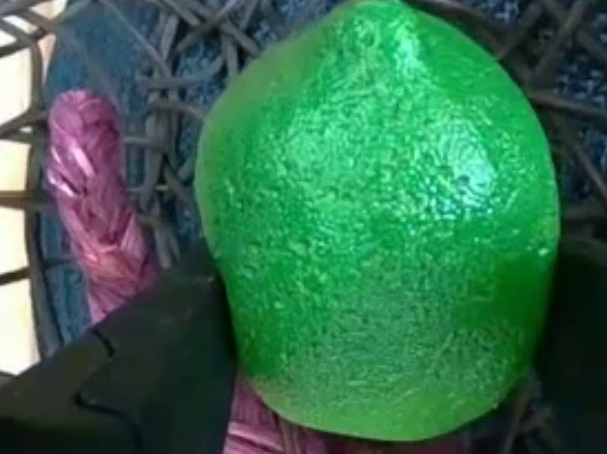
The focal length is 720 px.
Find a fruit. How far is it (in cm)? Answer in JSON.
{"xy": [377, 187], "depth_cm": 8.4}
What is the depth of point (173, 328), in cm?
7.2
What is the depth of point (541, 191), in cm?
8.9
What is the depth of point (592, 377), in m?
0.080
